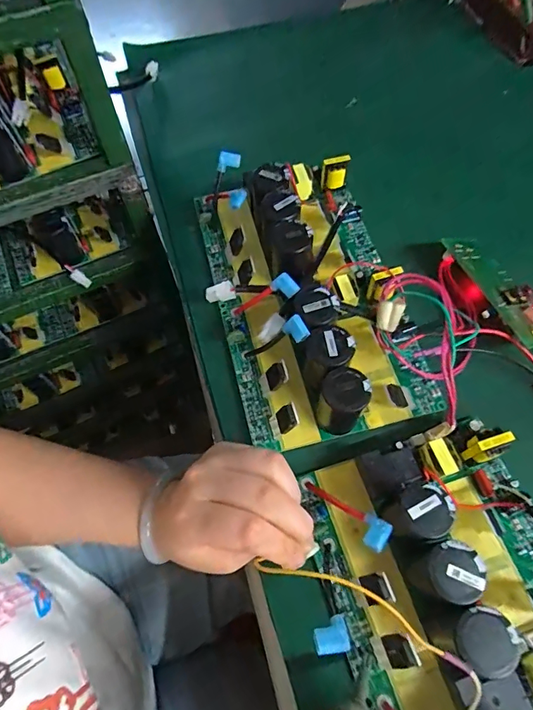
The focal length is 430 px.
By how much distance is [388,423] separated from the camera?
11.88 inches

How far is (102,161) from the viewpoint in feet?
1.231

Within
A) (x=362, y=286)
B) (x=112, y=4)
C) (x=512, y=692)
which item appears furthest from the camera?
(x=112, y=4)

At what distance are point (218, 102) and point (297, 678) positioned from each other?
508mm

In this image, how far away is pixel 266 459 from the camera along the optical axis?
25.3 centimetres

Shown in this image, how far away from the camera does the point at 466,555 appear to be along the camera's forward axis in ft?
0.719

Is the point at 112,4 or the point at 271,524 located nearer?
the point at 271,524

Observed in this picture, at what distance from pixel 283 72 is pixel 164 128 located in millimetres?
151

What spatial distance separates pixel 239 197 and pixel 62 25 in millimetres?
155

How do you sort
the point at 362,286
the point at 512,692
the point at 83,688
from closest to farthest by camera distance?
1. the point at 512,692
2. the point at 83,688
3. the point at 362,286

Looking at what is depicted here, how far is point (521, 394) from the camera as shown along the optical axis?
1.027ft

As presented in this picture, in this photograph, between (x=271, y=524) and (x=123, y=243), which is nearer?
(x=271, y=524)

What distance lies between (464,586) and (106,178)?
0.391 meters

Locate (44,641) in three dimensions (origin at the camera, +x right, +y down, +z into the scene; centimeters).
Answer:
(-12.5, 16.1, 24.3)

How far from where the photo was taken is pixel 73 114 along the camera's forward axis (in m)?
0.400

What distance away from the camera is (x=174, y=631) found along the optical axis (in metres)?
0.409

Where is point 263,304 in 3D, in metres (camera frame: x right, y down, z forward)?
(-0.003, -0.041, 0.346)

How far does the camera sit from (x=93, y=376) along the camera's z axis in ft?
2.214

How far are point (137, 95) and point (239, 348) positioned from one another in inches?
12.31

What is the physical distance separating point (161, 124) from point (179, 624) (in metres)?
0.494

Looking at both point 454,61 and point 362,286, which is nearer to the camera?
point 362,286

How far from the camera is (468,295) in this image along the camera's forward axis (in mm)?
361

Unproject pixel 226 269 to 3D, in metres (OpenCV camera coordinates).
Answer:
(-0.033, -0.071, 0.357)
